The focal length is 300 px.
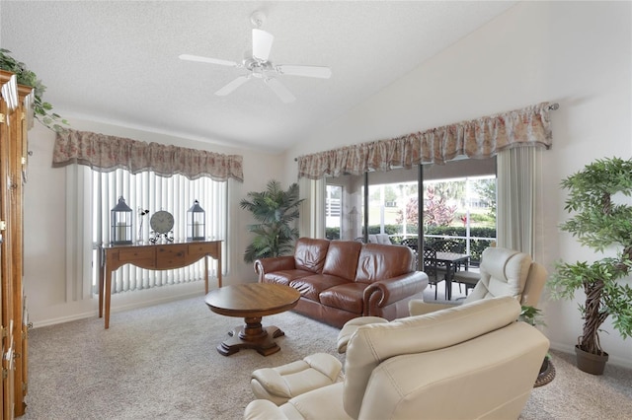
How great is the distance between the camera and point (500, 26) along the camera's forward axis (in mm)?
3102

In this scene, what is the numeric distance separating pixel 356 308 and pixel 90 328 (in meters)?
2.87

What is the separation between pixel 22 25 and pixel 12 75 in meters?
1.57

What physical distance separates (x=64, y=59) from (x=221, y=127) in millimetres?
1884

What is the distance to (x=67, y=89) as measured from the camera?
3.05 metres

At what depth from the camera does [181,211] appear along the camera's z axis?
173 inches

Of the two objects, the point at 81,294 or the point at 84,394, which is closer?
the point at 84,394

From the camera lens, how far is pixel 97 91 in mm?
3162

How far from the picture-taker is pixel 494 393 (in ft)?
3.06

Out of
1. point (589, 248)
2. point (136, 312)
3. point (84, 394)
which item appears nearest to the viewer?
point (84, 394)

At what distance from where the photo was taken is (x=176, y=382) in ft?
7.18

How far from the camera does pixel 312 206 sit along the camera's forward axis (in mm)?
5008

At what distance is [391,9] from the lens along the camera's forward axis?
2.76 m

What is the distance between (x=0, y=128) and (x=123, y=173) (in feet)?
9.10

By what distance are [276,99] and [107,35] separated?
1.86 m

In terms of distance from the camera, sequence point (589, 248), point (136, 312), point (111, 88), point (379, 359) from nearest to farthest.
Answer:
point (379, 359) < point (589, 248) < point (111, 88) < point (136, 312)

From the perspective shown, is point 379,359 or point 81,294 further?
point 81,294

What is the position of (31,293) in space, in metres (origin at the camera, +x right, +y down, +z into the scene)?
(-3.11, 0.91, 3.25)

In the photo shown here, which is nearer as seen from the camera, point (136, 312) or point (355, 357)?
point (355, 357)

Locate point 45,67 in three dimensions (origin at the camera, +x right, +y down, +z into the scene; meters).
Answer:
(-2.48, -1.31, 2.73)

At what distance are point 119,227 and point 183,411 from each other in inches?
103

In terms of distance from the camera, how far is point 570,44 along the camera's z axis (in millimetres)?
2707

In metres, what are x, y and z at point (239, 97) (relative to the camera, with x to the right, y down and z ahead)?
(-0.96, -1.41, 3.72)
